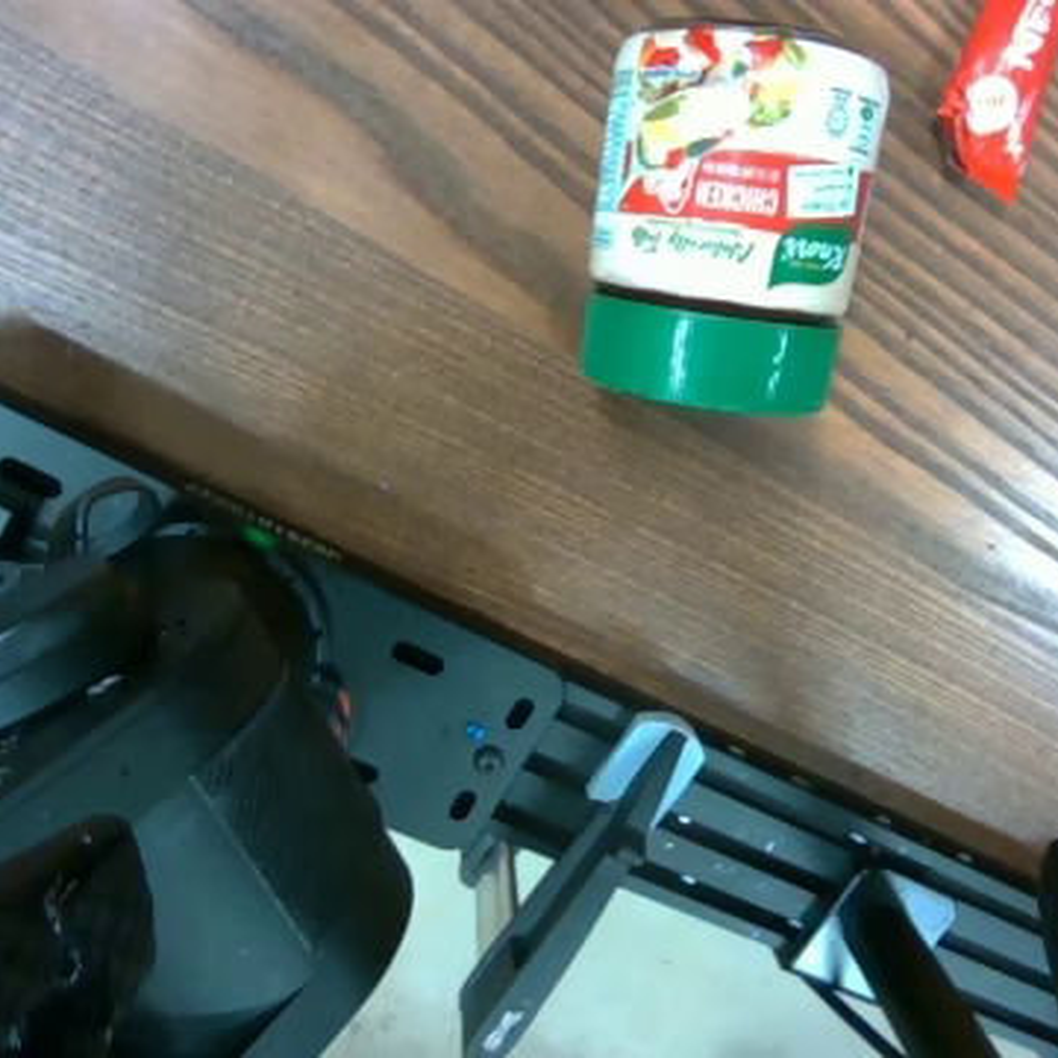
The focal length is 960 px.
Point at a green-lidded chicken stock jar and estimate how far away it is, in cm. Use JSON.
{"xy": [747, 107], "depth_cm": 20.7}
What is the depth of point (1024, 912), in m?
0.35
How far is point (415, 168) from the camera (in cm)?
26.0
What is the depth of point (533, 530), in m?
0.30
